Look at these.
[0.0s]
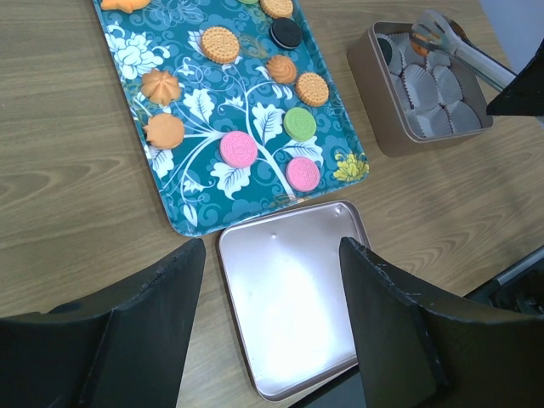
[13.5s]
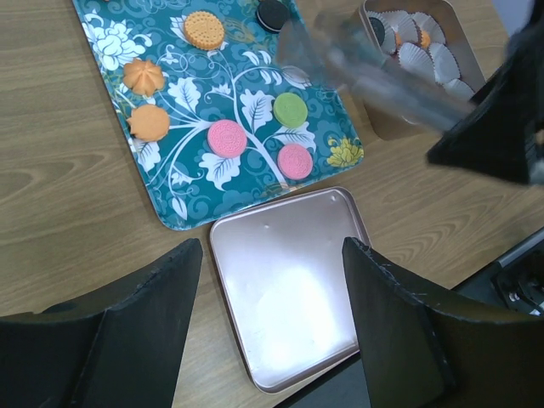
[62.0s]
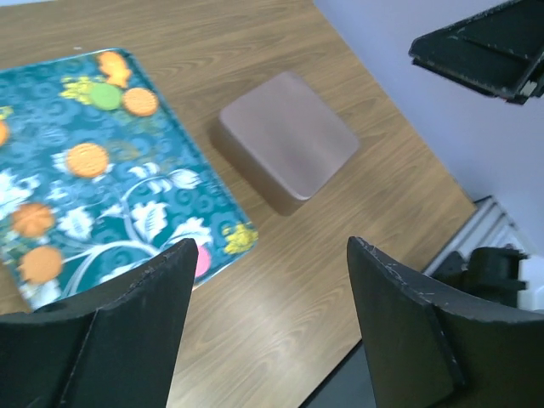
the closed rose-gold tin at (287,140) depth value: 50 centimeters
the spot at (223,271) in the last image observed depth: 45 centimeters
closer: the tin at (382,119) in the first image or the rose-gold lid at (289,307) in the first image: the rose-gold lid
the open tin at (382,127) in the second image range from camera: 45 centimeters
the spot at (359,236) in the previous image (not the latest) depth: 41 centimeters
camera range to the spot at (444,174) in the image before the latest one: 49 centimeters
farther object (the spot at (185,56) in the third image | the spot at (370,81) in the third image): the spot at (370,81) in the third image
